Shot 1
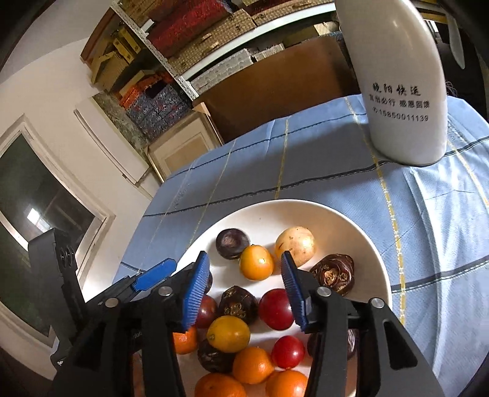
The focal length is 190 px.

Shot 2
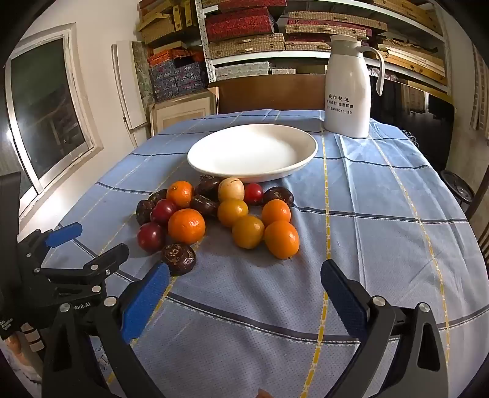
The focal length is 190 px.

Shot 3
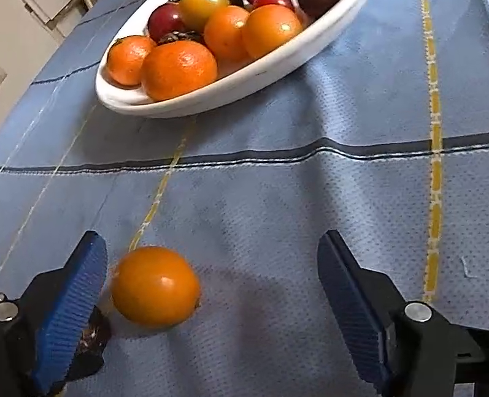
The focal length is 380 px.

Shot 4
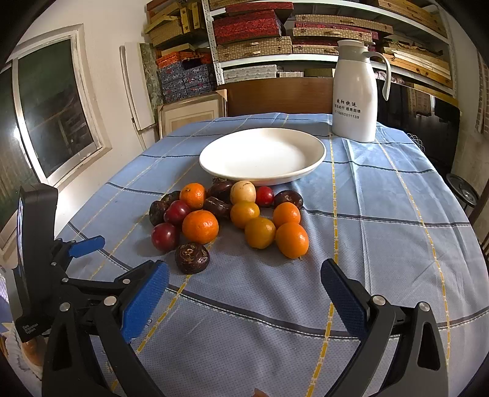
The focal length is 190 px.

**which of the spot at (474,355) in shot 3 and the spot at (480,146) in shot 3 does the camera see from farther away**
The spot at (480,146) in shot 3.

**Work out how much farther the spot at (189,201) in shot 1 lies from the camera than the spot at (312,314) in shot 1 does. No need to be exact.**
Around 36 cm.

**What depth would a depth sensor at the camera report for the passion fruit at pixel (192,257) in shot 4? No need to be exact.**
Around 20 cm.

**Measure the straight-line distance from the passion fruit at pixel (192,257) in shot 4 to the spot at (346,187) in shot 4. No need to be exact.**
Around 27 cm.

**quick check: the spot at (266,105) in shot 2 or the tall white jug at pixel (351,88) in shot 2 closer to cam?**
The tall white jug at pixel (351,88) in shot 2.

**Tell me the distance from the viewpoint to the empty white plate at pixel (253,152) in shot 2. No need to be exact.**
Around 39 cm.

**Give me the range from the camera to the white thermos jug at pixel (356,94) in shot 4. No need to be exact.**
Around 36 cm.

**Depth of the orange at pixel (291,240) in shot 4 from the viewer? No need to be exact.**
Around 19 cm.

